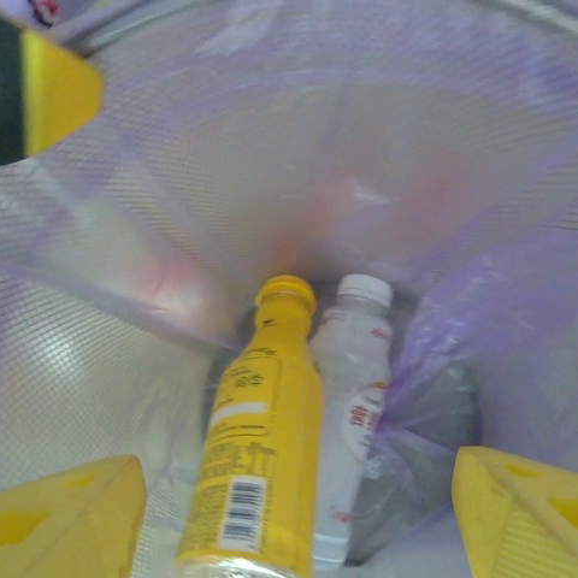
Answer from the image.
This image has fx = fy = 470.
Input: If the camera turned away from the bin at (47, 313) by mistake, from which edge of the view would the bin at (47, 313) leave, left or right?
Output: Left
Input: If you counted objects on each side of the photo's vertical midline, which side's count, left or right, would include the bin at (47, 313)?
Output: Left
